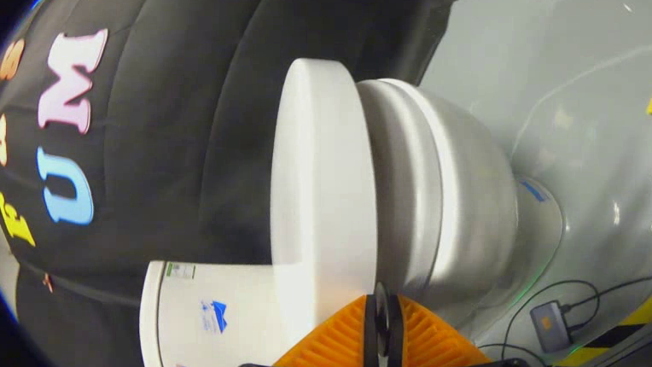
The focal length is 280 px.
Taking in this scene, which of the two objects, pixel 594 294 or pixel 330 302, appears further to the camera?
pixel 594 294

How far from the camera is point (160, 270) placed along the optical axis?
0.440 m

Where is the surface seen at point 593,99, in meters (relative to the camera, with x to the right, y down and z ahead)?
(0.380, -0.149, 0.249)

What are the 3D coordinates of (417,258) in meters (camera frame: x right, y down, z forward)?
(0.047, 0.045, 0.135)

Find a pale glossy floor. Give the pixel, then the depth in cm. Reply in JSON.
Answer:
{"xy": [596, 88], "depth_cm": 24.0}

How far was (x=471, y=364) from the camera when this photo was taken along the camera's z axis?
68 millimetres

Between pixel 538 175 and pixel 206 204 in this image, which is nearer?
pixel 538 175

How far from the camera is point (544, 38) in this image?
0.331m

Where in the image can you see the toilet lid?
(323,181)

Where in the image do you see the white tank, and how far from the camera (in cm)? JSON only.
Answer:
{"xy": [218, 332], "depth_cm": 36.4}

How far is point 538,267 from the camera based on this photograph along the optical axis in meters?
0.290

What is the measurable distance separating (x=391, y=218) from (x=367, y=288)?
4.3 centimetres

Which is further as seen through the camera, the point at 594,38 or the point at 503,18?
the point at 503,18

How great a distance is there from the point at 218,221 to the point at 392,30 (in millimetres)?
900

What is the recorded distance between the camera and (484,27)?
0.495 metres

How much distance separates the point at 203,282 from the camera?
1.468 feet

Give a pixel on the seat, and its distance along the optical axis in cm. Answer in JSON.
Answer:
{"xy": [405, 181], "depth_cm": 13.9}

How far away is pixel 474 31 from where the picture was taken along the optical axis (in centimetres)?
52.7

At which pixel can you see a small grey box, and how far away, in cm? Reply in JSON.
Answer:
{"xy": [550, 324], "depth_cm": 24.6}

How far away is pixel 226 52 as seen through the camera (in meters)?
0.641

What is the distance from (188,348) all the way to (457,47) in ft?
3.061

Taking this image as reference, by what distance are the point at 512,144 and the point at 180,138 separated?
2.691ft

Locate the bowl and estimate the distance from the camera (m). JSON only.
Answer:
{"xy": [482, 208], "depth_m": 0.138}
